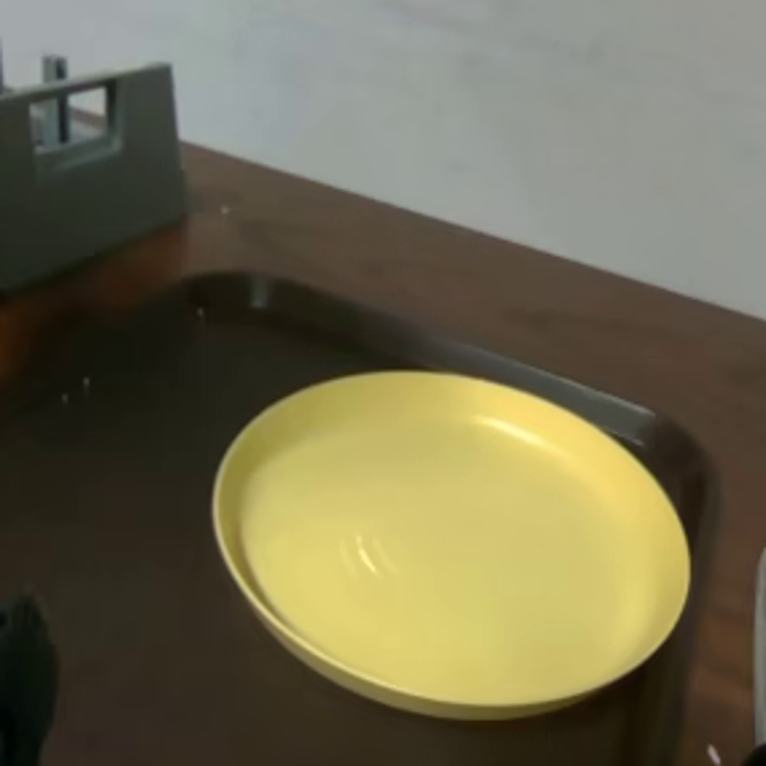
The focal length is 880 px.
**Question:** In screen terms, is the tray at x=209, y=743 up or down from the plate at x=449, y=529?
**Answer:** down

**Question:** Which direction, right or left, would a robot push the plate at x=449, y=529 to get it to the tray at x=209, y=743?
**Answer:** left

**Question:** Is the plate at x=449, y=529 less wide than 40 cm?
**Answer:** yep

